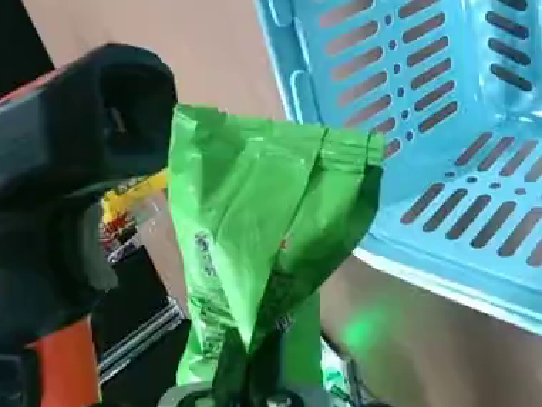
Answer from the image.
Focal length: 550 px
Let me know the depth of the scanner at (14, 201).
Estimated at 198 mm.
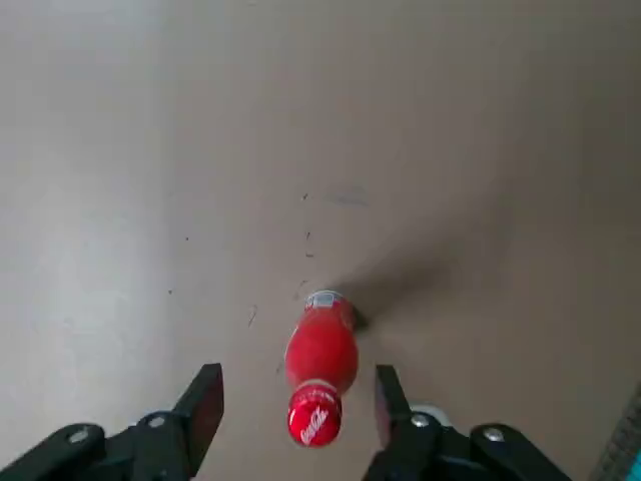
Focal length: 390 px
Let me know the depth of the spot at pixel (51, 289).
Estimated at 382 mm.
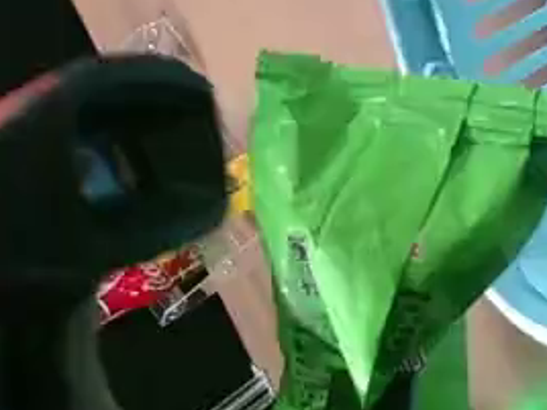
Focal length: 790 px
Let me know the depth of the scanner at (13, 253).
Estimated at 181 mm.
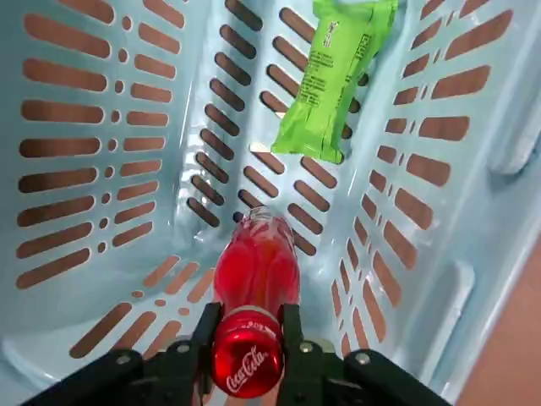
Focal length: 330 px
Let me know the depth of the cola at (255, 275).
Estimated at 159 mm.
